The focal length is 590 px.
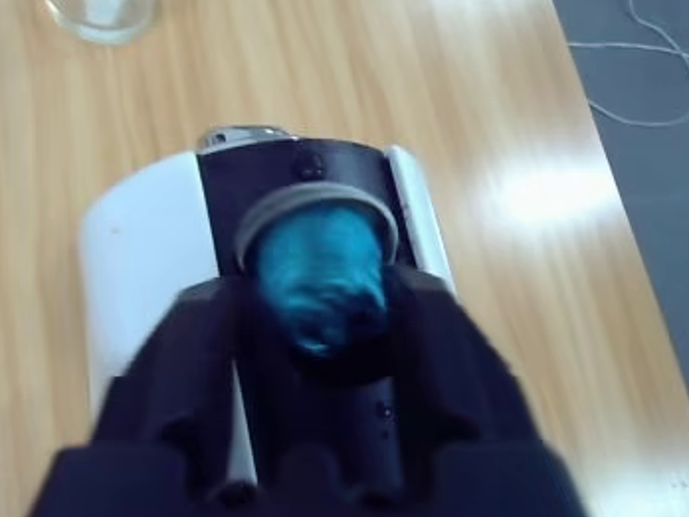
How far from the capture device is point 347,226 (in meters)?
0.130

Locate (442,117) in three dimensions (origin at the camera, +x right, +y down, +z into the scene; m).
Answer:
(0.073, -0.106, 0.462)

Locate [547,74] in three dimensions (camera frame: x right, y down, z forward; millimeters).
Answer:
(169, -153, 520)

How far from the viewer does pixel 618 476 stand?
0.408 meters

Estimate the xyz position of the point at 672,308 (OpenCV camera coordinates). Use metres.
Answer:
(0.850, 0.132, 1.581)

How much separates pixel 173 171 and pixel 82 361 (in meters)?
0.212

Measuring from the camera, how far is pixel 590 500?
1.294 feet

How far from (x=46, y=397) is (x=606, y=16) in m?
2.028

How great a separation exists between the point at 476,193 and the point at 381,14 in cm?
15.8

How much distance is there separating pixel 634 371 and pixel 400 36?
0.309 m

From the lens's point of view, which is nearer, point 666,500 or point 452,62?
point 666,500

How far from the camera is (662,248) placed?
1.641 meters

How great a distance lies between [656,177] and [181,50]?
5.434ft

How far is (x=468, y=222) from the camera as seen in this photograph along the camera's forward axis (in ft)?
1.435

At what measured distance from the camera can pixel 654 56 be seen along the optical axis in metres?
1.919

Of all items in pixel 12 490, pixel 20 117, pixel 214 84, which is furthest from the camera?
pixel 214 84

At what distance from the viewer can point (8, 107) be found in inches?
13.45

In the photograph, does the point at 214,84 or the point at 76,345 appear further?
the point at 214,84

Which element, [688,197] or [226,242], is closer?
[226,242]

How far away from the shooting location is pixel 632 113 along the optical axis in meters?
1.786

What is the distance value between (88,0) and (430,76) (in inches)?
9.77

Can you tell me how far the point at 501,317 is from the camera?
1.375 feet

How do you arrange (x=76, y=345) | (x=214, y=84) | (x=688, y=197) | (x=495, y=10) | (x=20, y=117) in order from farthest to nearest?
(x=688, y=197) > (x=495, y=10) > (x=214, y=84) > (x=20, y=117) > (x=76, y=345)
